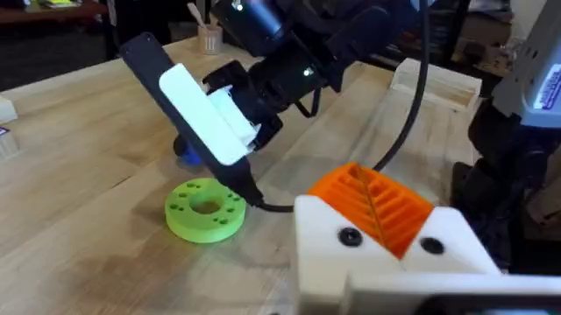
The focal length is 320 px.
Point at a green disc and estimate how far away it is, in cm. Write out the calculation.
Position in the image: (205, 206)
Endpoints: (165, 210), (244, 210)
Size in the image = 244 - 165 = 79 px
Physical size ≈ 8.6 cm
Distance = focal length * physical size / size in the image = 320 * 8.6 / 79 = 34.8 cm
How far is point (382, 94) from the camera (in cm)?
75.2
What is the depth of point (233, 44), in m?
0.865
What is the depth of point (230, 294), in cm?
30.0
